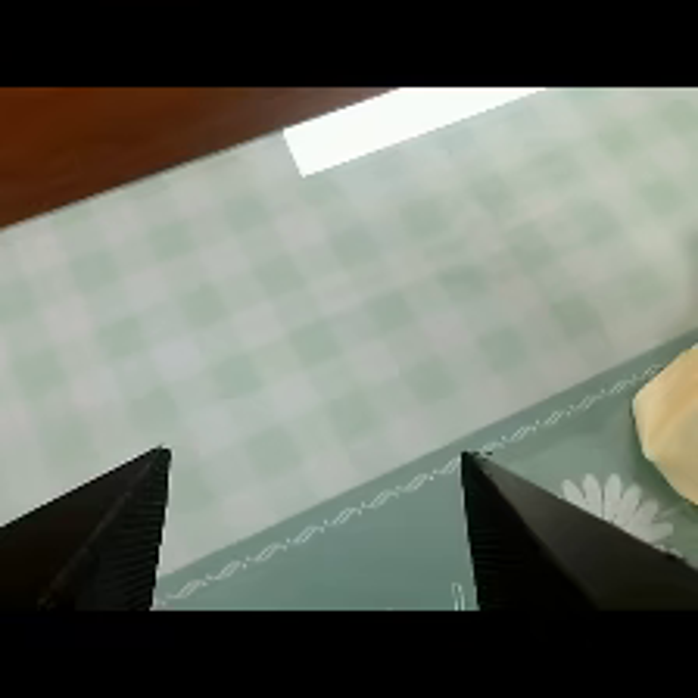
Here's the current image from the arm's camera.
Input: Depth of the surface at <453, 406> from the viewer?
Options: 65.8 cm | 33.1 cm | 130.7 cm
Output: 65.8 cm
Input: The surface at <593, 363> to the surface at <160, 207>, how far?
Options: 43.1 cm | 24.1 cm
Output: 43.1 cm
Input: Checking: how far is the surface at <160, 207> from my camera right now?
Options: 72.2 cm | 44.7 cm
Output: 72.2 cm
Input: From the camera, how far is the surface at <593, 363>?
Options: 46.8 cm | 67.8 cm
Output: 67.8 cm
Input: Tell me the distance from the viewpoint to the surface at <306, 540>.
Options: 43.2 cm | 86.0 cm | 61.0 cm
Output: 61.0 cm
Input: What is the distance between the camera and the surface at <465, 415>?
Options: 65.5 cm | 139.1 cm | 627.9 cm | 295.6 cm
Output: 65.5 cm
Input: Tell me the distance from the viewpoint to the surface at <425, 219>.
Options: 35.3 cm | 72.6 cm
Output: 72.6 cm
